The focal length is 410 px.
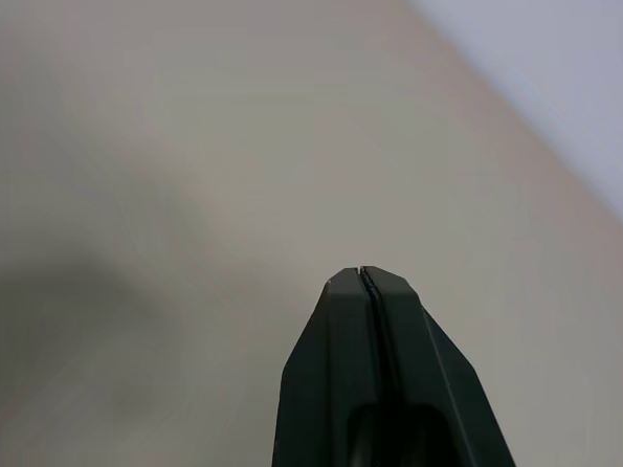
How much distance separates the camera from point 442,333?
0.073 metres

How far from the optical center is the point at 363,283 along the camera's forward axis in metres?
0.082

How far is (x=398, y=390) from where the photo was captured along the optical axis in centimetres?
6.1

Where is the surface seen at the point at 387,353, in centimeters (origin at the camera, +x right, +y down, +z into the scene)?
(1.2, 1.9, 6.6)

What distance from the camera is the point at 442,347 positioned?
0.070m

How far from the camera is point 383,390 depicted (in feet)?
0.207

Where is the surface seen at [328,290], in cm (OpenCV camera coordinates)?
(0.3, 1.1, 7.7)

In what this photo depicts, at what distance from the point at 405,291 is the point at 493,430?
26 mm

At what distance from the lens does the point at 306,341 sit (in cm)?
6.9

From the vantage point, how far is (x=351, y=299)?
0.241ft

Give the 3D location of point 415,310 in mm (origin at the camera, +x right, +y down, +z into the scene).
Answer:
(18, 13, 72)

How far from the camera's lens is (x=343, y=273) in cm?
8.9

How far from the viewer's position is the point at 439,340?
71 mm
